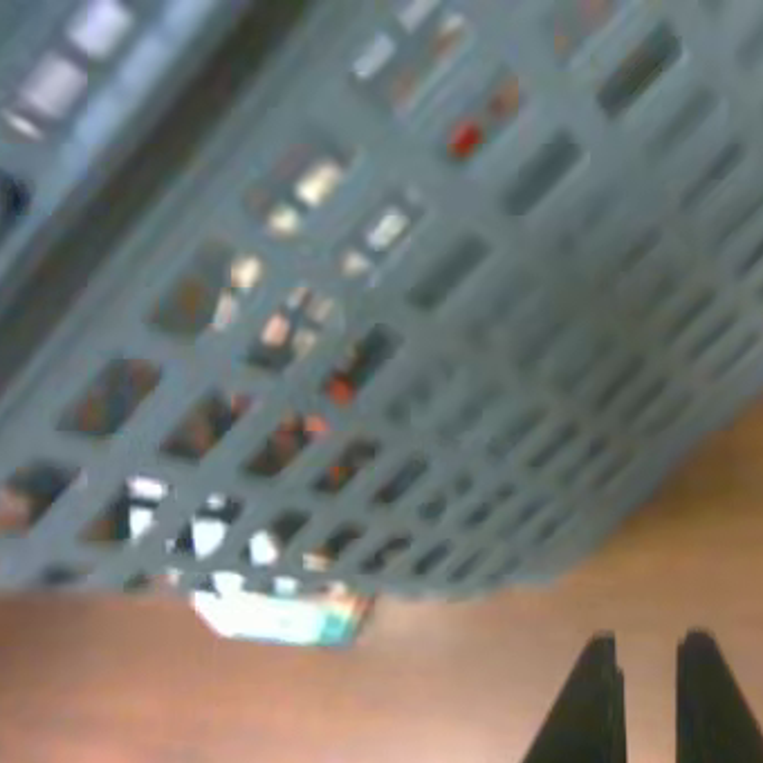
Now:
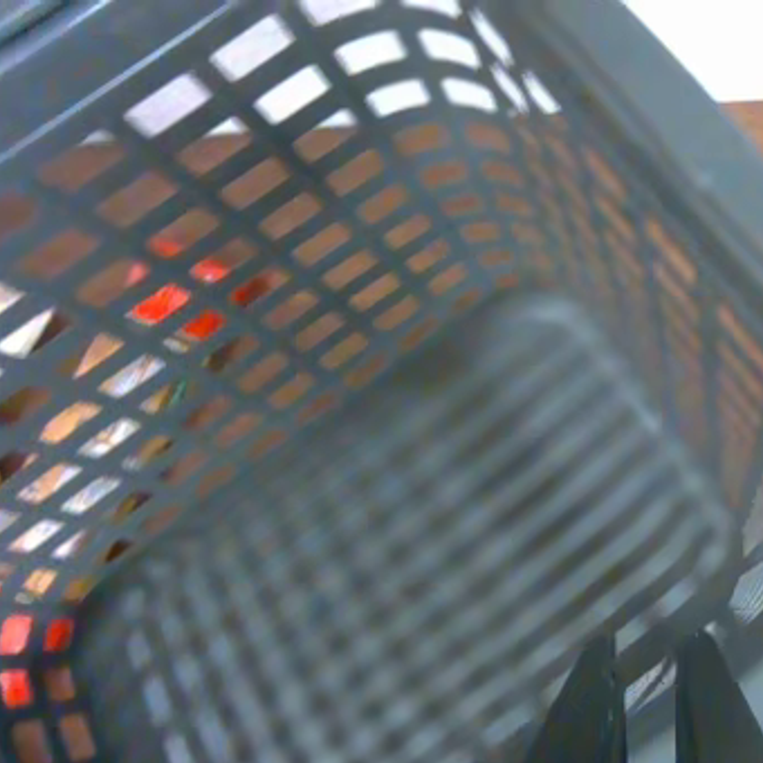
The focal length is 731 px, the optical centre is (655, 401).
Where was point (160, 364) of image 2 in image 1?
[386, 43]
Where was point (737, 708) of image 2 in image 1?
on the gripper
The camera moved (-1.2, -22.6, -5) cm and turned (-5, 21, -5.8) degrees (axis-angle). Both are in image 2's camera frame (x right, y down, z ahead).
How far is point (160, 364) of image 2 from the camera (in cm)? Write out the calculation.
In image 1: (386, 43)
Lens distortion: small
With the camera's turn undone = (386, 43) rotated by (5, -21, 5.8) degrees = (44, -191)
Disparity in y = -191 - 364 = -555 px
Pixels from centre = -191 - 401 = -592 px
Depth = (focal length * move down - pixels from centre * move ahead) / disparity = (731 * (-22.6) - (-592) * (-5)) / (-555) = (-16520.6 - 2960) / (-555) = -19480.6 / (-555) = 35.1 cm
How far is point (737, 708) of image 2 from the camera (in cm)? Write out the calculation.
In image 1: it moves with the camera, so can't triangulate
Depth by eye: about 7.2 cm
